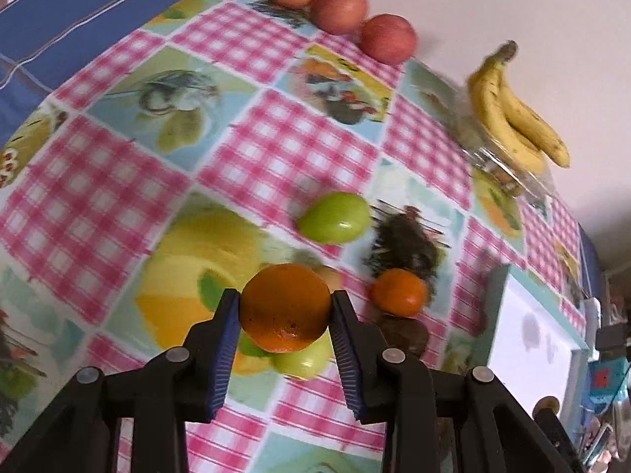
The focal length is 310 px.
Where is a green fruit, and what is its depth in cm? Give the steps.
Position in the image: (338, 218)
Edge pixels: (299, 218), (370, 218)
Apparent span = 370 − 299 = 71 px
True span ≈ 5.0 cm
Distance = focal length × true span ÷ apparent span = 310 × 5.0 ÷ 71 = 21.8 cm
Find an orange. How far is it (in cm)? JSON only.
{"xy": [285, 303], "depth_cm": 10.1}
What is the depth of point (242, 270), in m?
0.199
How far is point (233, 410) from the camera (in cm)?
16.0
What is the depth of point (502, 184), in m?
0.324
